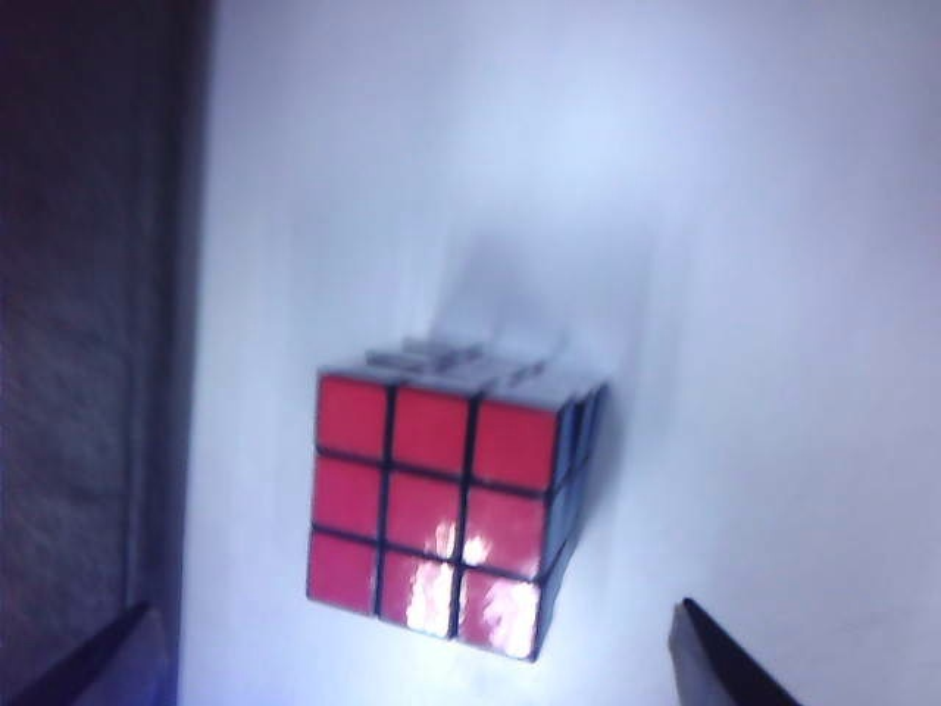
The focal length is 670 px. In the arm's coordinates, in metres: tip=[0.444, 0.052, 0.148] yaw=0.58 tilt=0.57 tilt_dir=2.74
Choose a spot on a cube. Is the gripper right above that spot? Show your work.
Cube: at (456, 447)
Spot straight below the gripper: (515, 510)
Gap right in the picture ≈ -0.013 m
Gap up in the picture ≈ 0.012 m
Picture right, in the arm's axes = (cos(yaw), sin(yaw)) = (cos(0.58), sin(0.58)) = (0.836, 0.548)
Picture up, in the arm's axes = (-sin(yaw), cos(yaw)) = (-0.548, 0.836)
Move = gap right × picture right + gap up × picture up = -0.013 × (0.836, 0.548) + 0.012 × (-0.548, 0.836) = (-0.017, 0.003) m
Target = tip + move = (0.444, 0.052) + (-0.017, 0.003) = (0.427, 0.055) m
Distance to move = √((-0.017)² + 0.003²) = 0.017 m
Lined up (within 0.02 m)? 0.017 < 0.02, so yes
